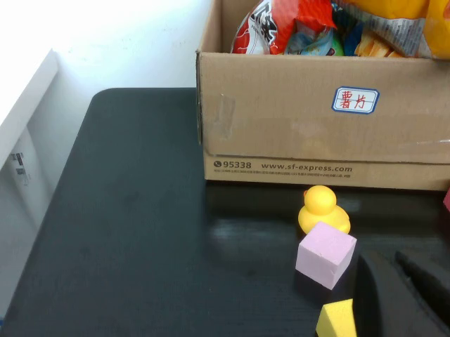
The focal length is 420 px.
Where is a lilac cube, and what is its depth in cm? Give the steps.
Position in the image: (325, 249)
Opposite edges: (310, 277), (338, 230)
Apparent span = √((338 − 310)² + (277 − 230)²) = 55 px
True span ≈ 4.9 cm
Distance from the camera = focal length × true span ÷ apparent span = 420 × 4.9 ÷ 55 = 37.4 cm
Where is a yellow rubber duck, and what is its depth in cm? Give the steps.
Position in the image: (320, 207)
Opposite edges: (300, 209), (342, 209)
Apparent span = 342 − 300 = 42 px
True span ≈ 4.1 cm
Distance from the camera = focal length × true span ÷ apparent span = 420 × 4.1 ÷ 42 = 41.0 cm
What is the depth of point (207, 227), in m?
0.44
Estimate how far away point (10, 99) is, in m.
0.51
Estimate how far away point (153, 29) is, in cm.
60.9
